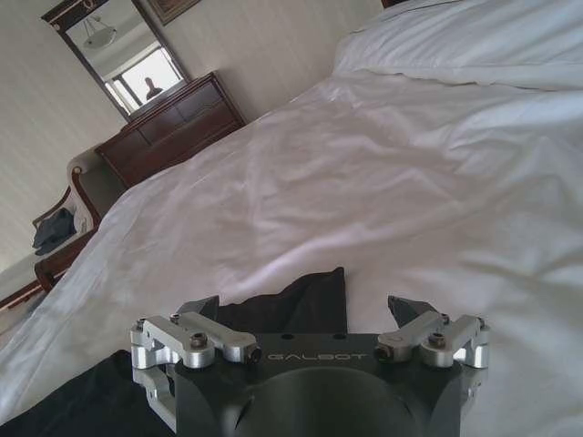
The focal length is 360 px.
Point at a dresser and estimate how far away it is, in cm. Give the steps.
Position in the image: (197, 116)
Edge pixels: (111, 167), (227, 97)
Apparent size = sqrt((227 - 111)^2 + (167 - 97)^2) = 135 px
Real size ≈ 112.6 cm
Distance = focal length * real size / apparent size = 360 * 112.6 / 135 = 300.3 cm
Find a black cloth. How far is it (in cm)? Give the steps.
Position in the image: (56, 229)
Edge pixels: (33, 246), (73, 216)
Apparent size = sqrt((73 - 33)^2 + (246 - 216)^2) = 50 px
Real size ≈ 41.7 cm
Distance = focal length * real size / apparent size = 360 * 41.7 / 50 = 300.2 cm
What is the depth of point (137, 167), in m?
2.977
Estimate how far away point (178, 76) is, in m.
3.121
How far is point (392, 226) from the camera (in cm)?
41.8
